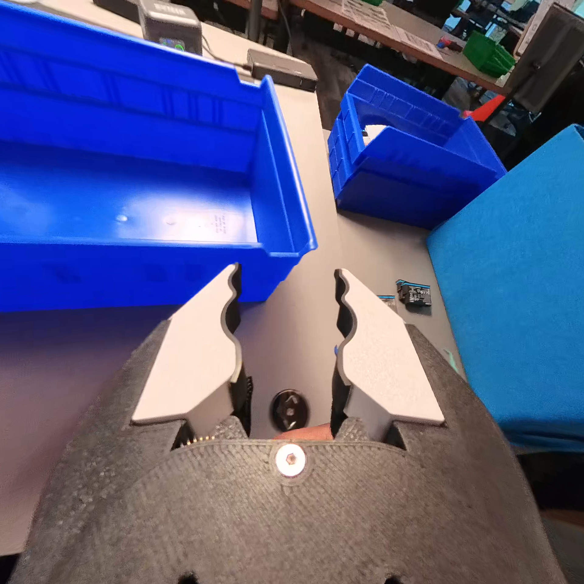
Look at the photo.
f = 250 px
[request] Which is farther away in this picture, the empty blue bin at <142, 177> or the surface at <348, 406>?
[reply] I think the empty blue bin at <142, 177>.
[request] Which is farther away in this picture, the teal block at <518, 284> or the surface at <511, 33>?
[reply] I think the surface at <511, 33>.
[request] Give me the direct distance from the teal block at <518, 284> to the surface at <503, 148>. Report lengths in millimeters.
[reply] It's about 1881 mm.
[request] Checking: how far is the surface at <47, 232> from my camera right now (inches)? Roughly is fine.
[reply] I'd say 8 in.
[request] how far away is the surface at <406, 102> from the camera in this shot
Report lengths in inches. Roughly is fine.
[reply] Somewhere near 20 in.
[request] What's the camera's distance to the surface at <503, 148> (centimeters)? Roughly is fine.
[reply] I'd estimate 160 cm.
